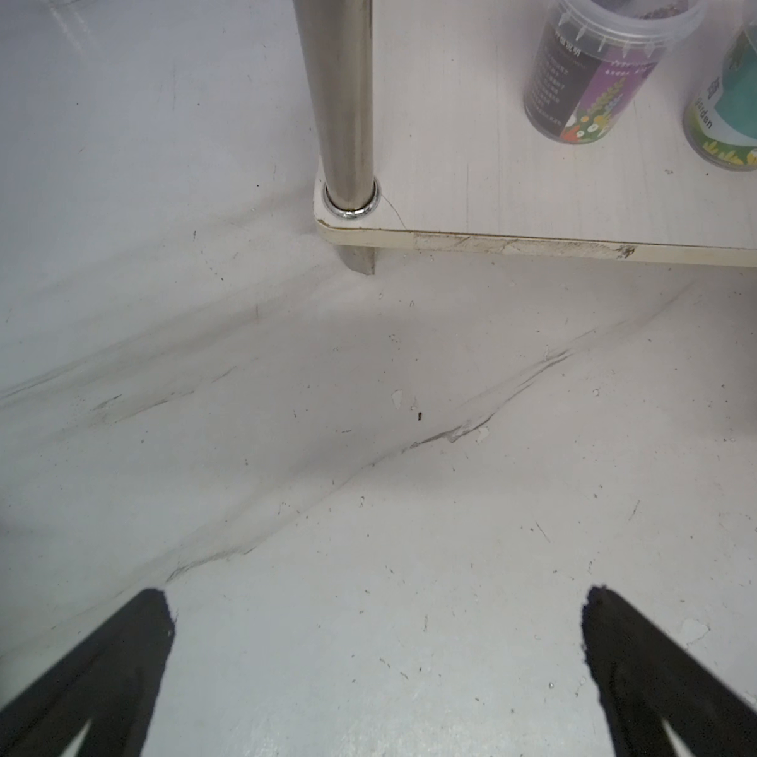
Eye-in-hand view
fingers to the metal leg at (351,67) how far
0.161 m
